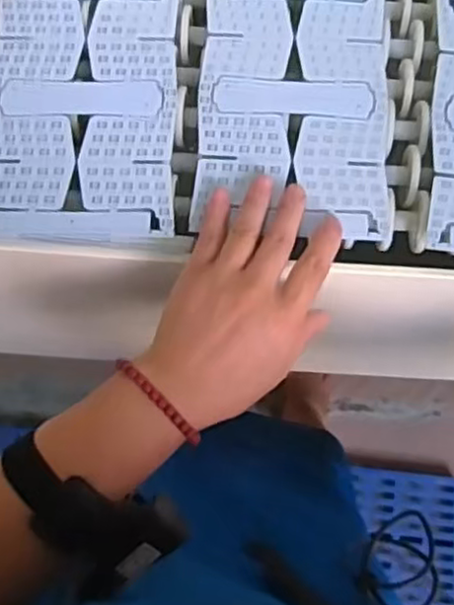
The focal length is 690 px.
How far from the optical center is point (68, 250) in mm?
447

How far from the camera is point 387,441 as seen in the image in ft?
4.351

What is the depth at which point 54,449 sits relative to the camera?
388 mm

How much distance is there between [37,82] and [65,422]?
0.787 feet

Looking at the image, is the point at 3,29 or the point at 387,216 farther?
the point at 3,29

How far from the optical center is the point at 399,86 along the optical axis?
0.493 meters

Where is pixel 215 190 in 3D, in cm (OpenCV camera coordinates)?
(-0.7, -7.2, 44.5)

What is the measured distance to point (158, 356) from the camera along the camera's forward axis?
15.71 inches

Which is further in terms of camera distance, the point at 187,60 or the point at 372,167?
the point at 187,60

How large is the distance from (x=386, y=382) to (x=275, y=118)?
0.976m

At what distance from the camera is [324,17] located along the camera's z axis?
49.4 centimetres

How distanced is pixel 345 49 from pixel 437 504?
39.96 inches

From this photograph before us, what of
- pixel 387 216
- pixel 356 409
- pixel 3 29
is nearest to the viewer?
pixel 387 216

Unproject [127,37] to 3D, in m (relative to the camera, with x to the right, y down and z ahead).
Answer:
(-0.070, -0.187, 0.491)

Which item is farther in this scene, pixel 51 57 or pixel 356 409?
pixel 356 409

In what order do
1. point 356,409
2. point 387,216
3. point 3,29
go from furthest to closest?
1. point 356,409
2. point 3,29
3. point 387,216

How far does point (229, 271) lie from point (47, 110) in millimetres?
179

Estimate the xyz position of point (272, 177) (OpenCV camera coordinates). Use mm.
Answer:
(30, -83, 457)

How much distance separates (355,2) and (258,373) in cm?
28.7

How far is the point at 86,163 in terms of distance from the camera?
1.509 ft

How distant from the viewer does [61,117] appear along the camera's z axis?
47.2 centimetres

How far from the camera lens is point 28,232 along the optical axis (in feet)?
1.472

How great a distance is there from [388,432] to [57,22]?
1.037 metres
